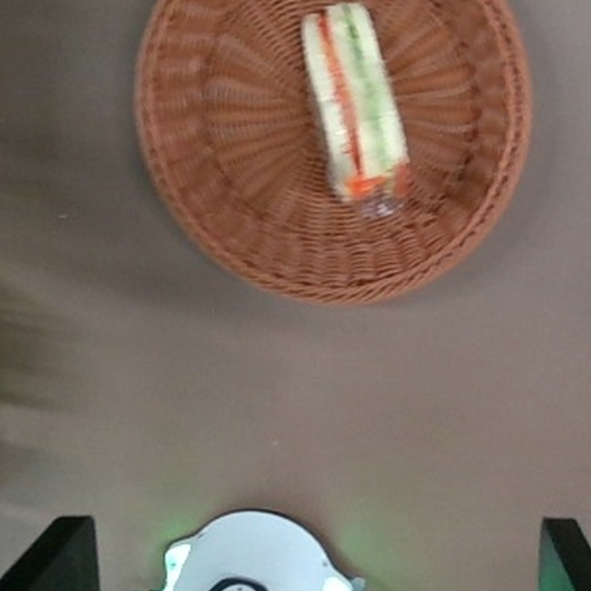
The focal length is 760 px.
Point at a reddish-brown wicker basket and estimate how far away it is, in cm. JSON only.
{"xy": [226, 123], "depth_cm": 60.8}
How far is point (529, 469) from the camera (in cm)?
69.6
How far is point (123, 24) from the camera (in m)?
0.605
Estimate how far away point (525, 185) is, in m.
0.614
